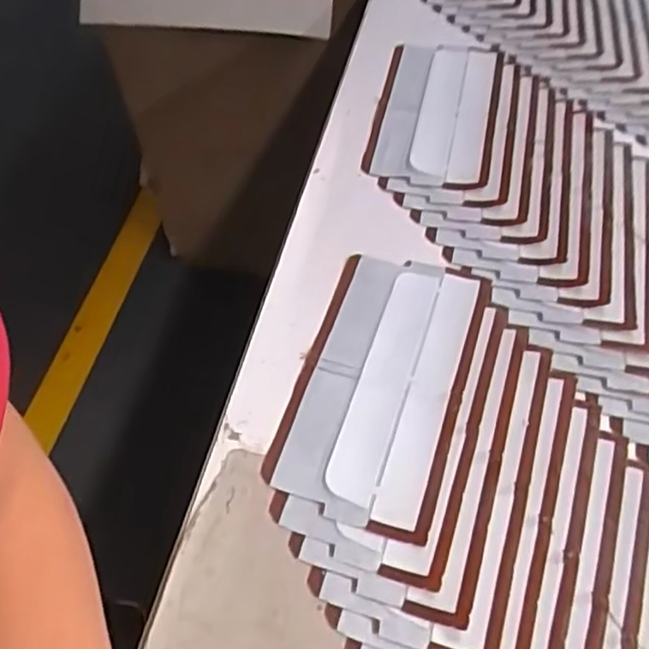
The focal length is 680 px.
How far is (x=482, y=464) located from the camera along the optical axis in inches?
18.89

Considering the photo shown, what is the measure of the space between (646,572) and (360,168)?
1.395 ft

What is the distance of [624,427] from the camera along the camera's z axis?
1.644ft

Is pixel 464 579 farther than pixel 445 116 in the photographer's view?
No

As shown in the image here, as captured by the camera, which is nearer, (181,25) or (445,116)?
(445,116)

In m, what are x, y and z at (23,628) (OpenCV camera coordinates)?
(-0.115, 0.116, 0.260)

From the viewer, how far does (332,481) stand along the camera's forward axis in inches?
18.89

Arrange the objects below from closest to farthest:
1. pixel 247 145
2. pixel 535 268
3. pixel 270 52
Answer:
pixel 535 268 → pixel 270 52 → pixel 247 145

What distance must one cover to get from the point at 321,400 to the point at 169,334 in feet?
3.883

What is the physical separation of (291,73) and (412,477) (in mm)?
736

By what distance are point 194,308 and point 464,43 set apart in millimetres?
1006

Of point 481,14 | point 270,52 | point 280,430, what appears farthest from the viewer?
point 270,52

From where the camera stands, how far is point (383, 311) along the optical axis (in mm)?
569

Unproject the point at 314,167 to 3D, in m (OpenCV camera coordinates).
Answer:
(-0.009, -0.151, 0.656)

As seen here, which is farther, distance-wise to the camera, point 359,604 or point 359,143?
point 359,143

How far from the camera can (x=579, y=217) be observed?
59.3 centimetres

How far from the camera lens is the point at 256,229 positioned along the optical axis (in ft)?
5.527

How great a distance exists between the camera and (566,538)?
0.448 metres

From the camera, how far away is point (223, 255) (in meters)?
1.812

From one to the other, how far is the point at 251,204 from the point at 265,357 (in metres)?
1.096

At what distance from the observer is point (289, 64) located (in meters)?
0.990

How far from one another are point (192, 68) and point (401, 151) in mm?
623

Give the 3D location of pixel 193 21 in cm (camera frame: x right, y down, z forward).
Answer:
(-18.8, -43.3, 97.5)
